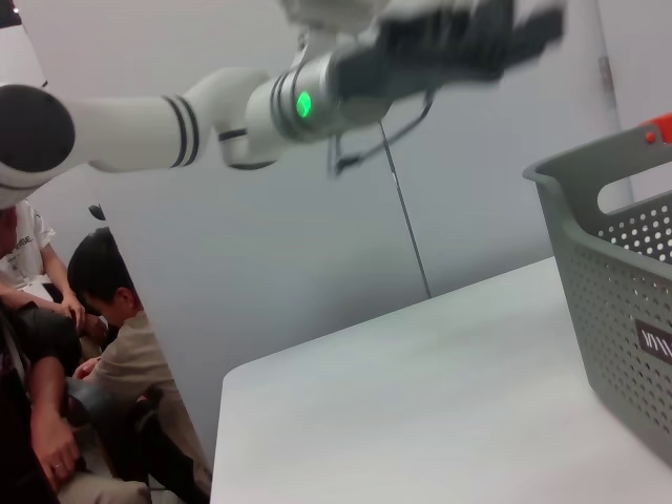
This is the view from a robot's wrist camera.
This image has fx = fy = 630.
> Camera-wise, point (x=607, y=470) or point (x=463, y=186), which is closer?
Point (x=607, y=470)
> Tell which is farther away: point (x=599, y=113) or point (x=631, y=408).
Point (x=599, y=113)
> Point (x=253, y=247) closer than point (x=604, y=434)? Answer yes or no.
No
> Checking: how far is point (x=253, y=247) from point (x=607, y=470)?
Approximately 22.0in
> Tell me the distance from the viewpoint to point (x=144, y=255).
Approximately 34.7in
